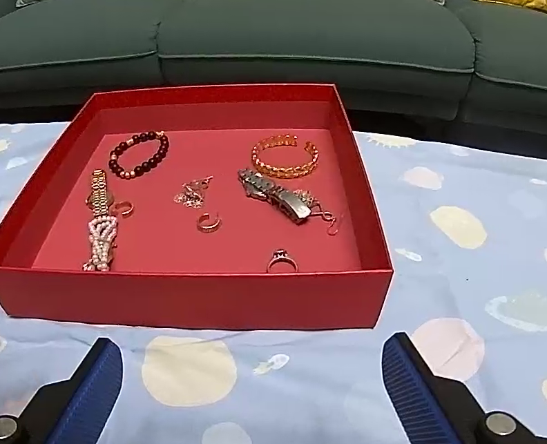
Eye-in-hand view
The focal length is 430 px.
<question>From where the camera stands, is the point at (x=358, y=282) or the point at (x=135, y=251) closer?</question>
<answer>The point at (x=358, y=282).</answer>
<question>Give an estimate of the distance between the point at (x=439, y=307) and the point at (x=452, y=388).</question>
<answer>18.2 cm.</answer>
<question>Okay, how far behind the point at (x=452, y=388) does the point at (x=470, y=284) sit?</question>
<answer>18.1 cm.</answer>
<question>What's the camera depth reading for the point at (x=308, y=405)?</question>
<answer>20.3 cm.</answer>
